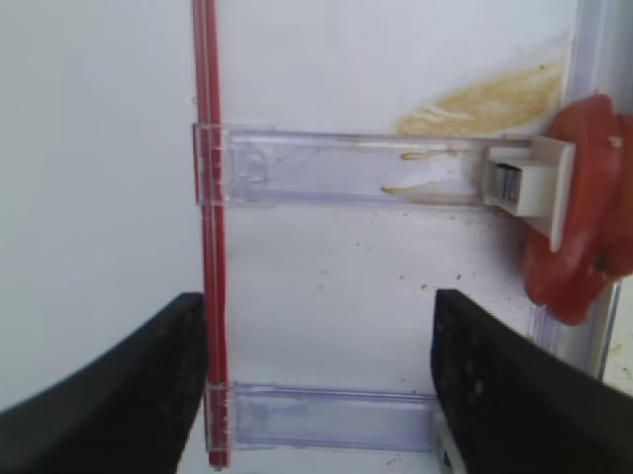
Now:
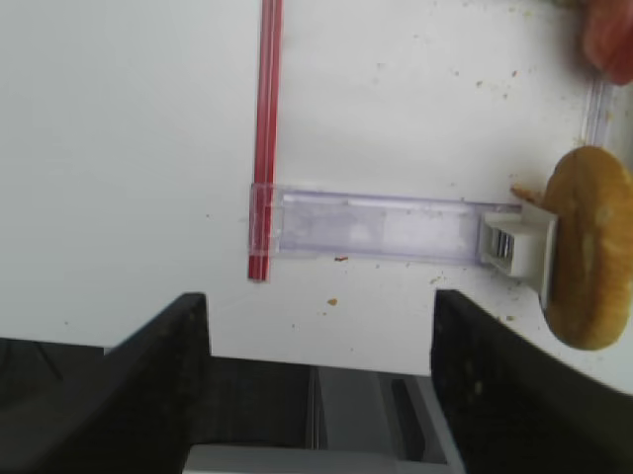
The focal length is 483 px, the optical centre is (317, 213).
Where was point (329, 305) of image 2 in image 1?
out of view
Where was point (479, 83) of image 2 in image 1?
[422, 289]
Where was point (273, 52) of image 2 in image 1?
[215, 266]
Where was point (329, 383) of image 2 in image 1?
hidden
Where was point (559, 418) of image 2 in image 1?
on the gripper
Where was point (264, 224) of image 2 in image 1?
[219, 419]
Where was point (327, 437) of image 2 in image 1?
out of view
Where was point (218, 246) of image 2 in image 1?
hidden
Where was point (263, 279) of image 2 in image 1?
[222, 465]
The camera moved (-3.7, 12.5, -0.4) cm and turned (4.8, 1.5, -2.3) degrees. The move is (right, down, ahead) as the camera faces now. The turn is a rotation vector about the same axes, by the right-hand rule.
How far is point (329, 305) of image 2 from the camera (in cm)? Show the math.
Match in image 1: out of view, so can't triangulate
Depth: about 26.6 cm
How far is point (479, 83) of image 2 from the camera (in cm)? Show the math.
Match in image 1: (422, 289)
Lens distortion: small
Corrected for the turn = (422, 289) rotated by (-4.8, -1.5, 2.3) degrees = (407, 335)
Shift in y = 335 - 83 = 252 px
Pixels from centre = 335 - 213 = 122 px
Depth = (focal length * move down - pixels from centre * move ahead) / shift = (483 * 12.5 - 122 * (-0.4)) / 252 = (6037.5 - (-48.8)) / 252 = 6086.3 / 252 = 24.2 cm
